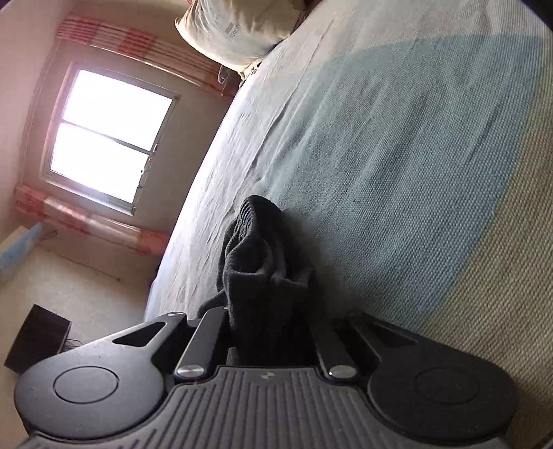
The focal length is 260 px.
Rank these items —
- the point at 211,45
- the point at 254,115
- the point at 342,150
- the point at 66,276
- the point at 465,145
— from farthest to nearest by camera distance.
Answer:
the point at 66,276, the point at 211,45, the point at 254,115, the point at 342,150, the point at 465,145

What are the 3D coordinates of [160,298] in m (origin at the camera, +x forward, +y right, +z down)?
(0.718, -0.326, 0.186)

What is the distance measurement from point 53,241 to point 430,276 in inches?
136.97

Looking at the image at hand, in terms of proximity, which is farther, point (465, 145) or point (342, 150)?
point (342, 150)

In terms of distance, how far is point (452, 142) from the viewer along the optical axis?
0.061 metres

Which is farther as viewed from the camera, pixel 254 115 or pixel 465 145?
pixel 254 115

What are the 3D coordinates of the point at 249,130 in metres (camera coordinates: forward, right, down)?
(0.363, -0.028, -0.160)

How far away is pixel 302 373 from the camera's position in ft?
0.190

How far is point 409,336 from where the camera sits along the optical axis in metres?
0.066

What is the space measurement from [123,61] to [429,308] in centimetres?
293.1

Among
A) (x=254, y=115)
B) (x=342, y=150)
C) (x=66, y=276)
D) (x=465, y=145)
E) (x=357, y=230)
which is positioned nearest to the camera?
(x=465, y=145)

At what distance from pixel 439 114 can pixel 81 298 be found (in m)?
2.887

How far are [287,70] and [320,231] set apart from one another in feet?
0.983

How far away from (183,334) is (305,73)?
0.260 meters

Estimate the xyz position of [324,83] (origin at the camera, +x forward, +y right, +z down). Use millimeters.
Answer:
(170, 43, -119)

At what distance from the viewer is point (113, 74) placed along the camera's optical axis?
187.9cm

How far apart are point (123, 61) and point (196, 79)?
876mm

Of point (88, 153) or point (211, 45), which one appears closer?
point (211, 45)

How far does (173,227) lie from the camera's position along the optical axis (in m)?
2.730

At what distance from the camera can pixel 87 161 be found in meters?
2.313

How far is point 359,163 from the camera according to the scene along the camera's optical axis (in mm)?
106

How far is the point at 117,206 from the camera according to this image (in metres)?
2.595

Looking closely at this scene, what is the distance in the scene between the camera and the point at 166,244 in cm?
266.7
